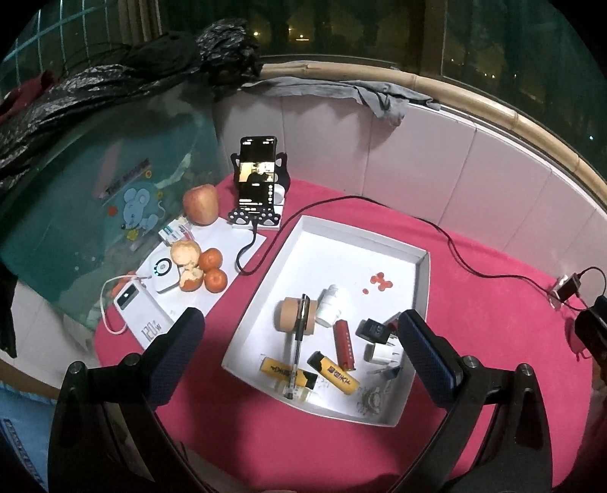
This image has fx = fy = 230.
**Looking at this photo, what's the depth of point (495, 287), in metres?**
~0.363 metres

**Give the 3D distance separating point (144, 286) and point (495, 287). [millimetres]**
~723 millimetres

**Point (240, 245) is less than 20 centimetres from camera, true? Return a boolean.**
false

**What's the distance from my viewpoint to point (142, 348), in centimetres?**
~30.6 centimetres

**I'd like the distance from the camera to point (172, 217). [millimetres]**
~472 millimetres

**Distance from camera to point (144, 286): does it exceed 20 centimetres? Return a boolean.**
true

